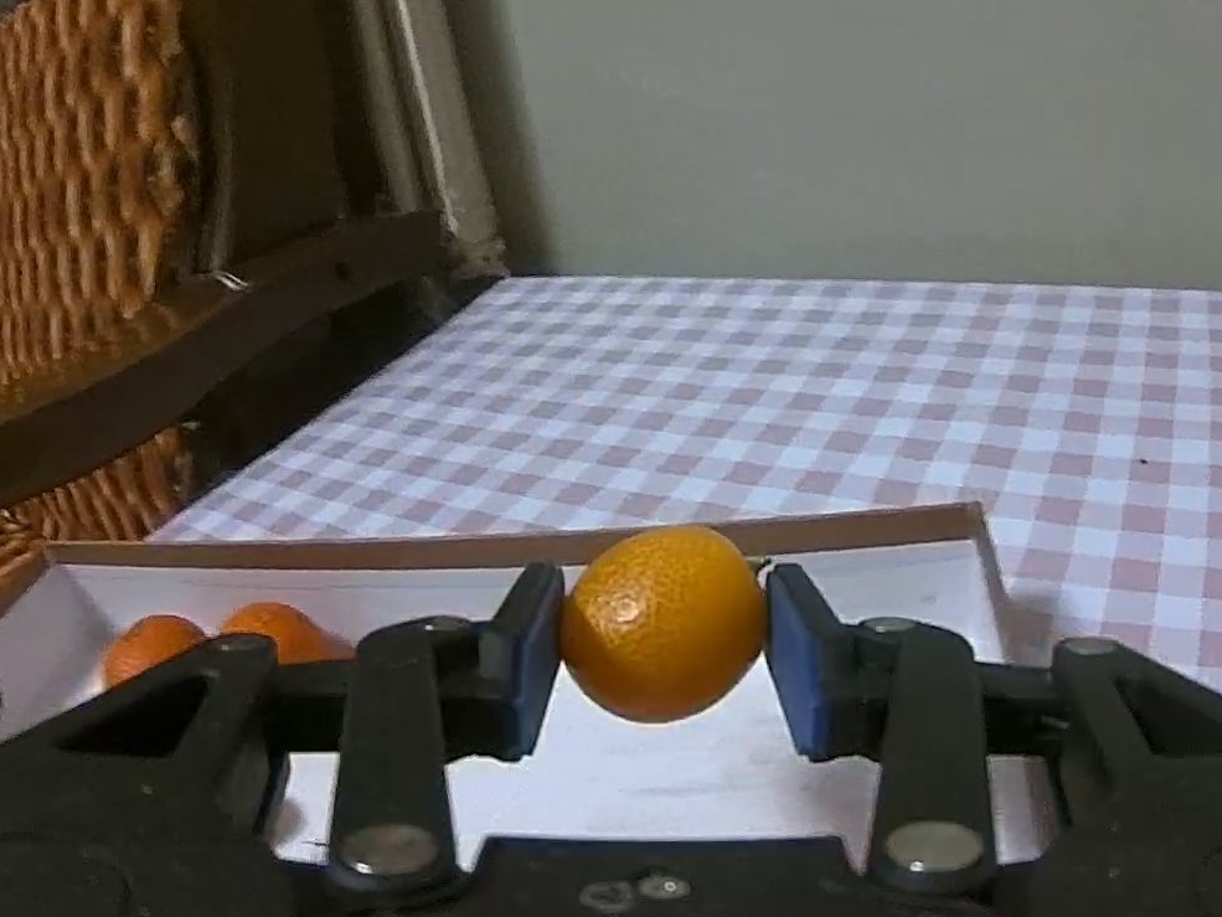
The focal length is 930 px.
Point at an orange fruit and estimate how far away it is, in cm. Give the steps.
Position in the image: (663, 618)
Endpoints: (590, 697), (736, 550)
Apparent size = √((736 − 590)² + (697 − 550)²) = 207 px
True size ≈ 3.0 cm
Distance = focal length × true size / apparent size = 930 × 3.0 / 207 = 13.5 cm
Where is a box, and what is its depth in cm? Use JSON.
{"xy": [718, 774], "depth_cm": 20.9}
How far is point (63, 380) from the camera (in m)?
0.40
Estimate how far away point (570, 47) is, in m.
0.58
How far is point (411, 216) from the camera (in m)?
0.58
